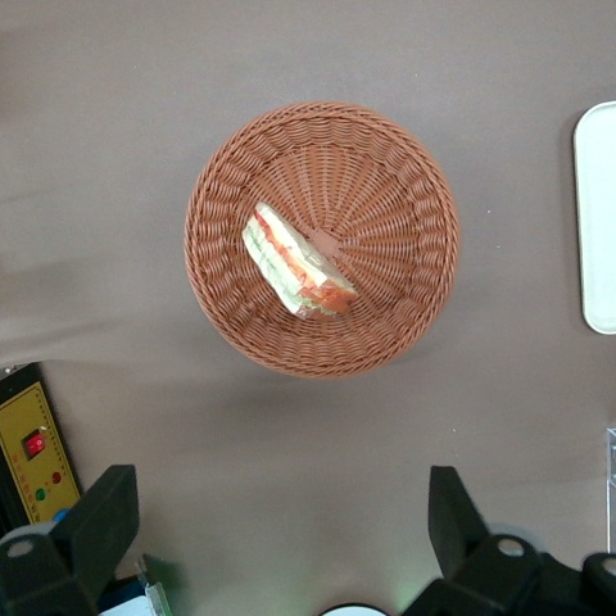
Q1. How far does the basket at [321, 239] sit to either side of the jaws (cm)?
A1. Roughly 1.1 cm right for the basket at [321, 239].

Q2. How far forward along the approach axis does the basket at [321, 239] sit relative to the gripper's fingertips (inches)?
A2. 16.6 in.

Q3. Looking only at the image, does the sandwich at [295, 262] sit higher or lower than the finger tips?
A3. The sandwich at [295, 262] is higher in the image.

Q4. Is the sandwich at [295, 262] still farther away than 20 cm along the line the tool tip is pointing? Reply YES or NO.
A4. YES

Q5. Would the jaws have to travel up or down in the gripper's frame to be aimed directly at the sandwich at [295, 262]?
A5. It's up.

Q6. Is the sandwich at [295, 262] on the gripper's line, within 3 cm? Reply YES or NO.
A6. NO

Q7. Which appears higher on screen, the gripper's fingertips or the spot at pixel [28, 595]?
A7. In the photo, the gripper's fingertips appear higher than the spot at pixel [28, 595].

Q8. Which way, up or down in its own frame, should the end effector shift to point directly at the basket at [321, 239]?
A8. Shift up.

